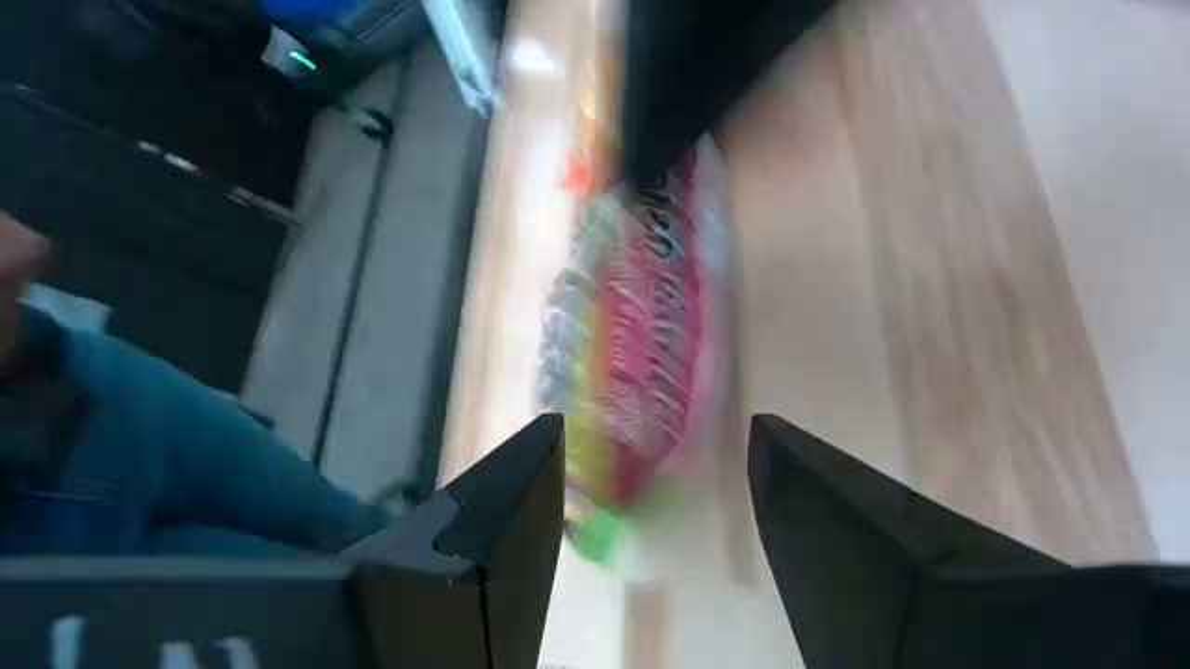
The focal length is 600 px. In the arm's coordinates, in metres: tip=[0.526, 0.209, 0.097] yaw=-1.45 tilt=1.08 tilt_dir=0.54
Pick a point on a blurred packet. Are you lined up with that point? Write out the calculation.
Blurred packet: pixel (640, 354)
Going straight down, the gripper lands at: (824, 538)
Offset right in the picture: about -0.009 m
Offset up in the picture: about 0.026 m
Picture right, in the arm's axes = (cos(yaw), sin(yaw)) = (cos(-1.45), sin(-1.45)) = (0.121, -0.993)
Picture up, in the arm's axes = (-sin(yaw), cos(yaw)) = (0.993, 0.121)
Move = offset right * picture right + offset up * picture up = -0.009 * (0.121, -0.993) + 0.026 * (0.993, 0.121) = (0.025, 0.012) m
Target = tip + move = (0.526, 0.209) + (0.025, 0.012) = (0.551, 0.221) m
Distance to move = sqrt(0.025^2 + 0.012^2) = 0.028 m
Lined up (within 0.02 m)? 0.028 >= 0.02, so no
